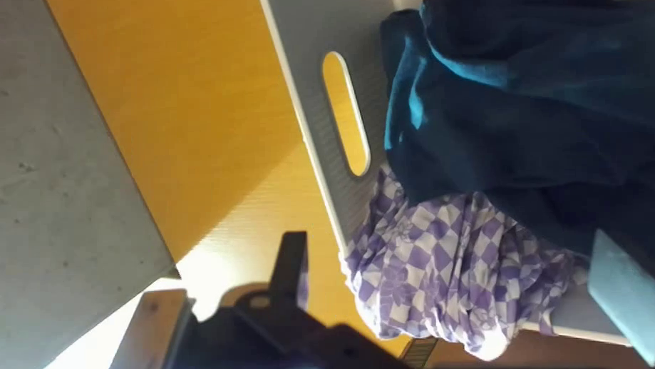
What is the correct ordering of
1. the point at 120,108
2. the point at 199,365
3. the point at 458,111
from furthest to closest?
the point at 120,108
the point at 458,111
the point at 199,365

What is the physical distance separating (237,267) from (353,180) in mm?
408

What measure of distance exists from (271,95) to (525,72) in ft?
1.119

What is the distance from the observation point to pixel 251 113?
0.606 meters

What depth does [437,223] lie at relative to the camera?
0.386 meters

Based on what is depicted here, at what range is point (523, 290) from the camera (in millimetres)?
355

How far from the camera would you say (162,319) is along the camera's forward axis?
0.355ft

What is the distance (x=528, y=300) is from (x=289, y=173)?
1.096 feet

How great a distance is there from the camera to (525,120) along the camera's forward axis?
1.054 feet

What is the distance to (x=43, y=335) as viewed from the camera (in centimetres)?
75.3

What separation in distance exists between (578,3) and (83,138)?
0.695m

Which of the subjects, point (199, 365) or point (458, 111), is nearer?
point (199, 365)

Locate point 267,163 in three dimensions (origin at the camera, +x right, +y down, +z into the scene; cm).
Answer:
(-7.1, -2.5, 63.0)

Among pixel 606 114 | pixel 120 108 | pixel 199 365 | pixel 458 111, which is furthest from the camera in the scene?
pixel 120 108

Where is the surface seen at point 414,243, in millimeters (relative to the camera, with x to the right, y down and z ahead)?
(66, 44, 391)

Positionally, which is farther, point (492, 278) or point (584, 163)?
point (492, 278)

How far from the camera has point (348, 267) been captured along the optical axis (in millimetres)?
425

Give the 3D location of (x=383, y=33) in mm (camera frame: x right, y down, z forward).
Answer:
(44, -118, 409)

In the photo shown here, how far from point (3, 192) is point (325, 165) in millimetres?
525

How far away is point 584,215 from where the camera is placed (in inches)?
12.91

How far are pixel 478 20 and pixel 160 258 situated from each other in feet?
2.361

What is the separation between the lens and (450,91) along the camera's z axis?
335 millimetres

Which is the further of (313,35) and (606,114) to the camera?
(313,35)
